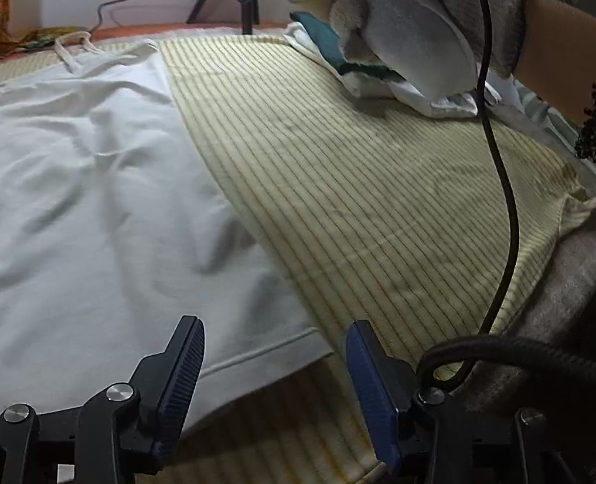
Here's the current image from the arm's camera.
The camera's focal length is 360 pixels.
For the yellow striped cloth at column 372, row 175 and the surface at column 314, row 478, whose distance to the camera is larger?

the yellow striped cloth at column 372, row 175

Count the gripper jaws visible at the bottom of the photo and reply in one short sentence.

There are two gripper jaws.

Need to know the nearer one: the surface at column 470, row 101 or the surface at column 44, row 410.

the surface at column 44, row 410

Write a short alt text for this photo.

Gripper above a garment on striped fabric

Which sits in front relative to the camera, the surface at column 322, row 482 or the surface at column 171, row 31?

the surface at column 322, row 482

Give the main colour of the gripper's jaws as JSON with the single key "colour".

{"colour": "black"}

